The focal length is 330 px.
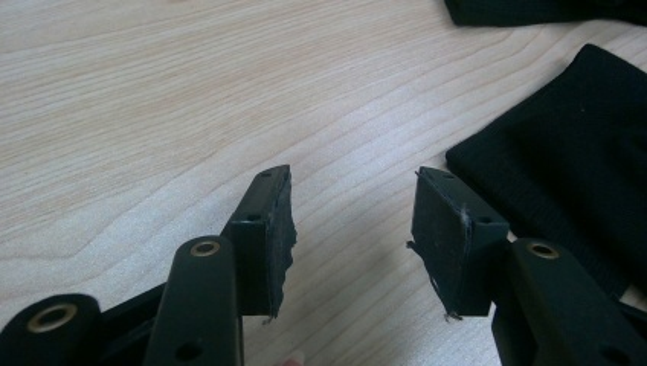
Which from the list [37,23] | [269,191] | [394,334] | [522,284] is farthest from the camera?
[37,23]

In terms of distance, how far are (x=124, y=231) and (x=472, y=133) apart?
0.466ft

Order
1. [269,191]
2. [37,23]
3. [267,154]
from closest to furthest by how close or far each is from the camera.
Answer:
1. [269,191]
2. [267,154]
3. [37,23]

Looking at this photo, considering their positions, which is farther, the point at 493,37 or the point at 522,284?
the point at 493,37

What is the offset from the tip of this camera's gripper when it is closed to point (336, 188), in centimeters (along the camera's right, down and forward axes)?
(-0.5, -0.6, 1.4)

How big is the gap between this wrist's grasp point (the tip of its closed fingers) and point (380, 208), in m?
0.017

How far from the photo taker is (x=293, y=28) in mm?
162

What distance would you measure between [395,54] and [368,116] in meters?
0.040

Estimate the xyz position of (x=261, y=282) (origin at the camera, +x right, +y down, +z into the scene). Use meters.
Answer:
(-0.014, 0.022, 0.074)

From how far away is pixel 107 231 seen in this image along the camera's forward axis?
0.115 metres

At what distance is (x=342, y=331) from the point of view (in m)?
0.106

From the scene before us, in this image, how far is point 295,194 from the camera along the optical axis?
0.411ft

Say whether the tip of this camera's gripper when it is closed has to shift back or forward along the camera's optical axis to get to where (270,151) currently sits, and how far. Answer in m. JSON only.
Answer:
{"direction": "forward", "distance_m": 0.019}

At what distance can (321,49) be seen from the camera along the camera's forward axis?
157mm

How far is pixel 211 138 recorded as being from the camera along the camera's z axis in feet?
0.437

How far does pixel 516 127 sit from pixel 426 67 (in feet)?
0.158

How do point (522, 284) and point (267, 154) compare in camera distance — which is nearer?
point (522, 284)

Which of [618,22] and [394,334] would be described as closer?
[394,334]

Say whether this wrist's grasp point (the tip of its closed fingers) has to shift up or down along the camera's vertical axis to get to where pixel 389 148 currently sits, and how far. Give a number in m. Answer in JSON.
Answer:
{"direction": "up", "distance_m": 0.022}

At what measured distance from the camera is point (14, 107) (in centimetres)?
13.3

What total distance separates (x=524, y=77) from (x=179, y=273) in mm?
171

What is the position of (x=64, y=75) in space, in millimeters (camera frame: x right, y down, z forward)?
(-111, -47, 141)

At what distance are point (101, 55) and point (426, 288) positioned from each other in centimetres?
16.8

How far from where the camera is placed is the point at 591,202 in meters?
0.126

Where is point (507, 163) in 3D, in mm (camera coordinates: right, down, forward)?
(74, -8, 133)

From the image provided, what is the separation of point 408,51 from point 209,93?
0.095 metres

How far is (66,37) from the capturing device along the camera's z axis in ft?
0.493
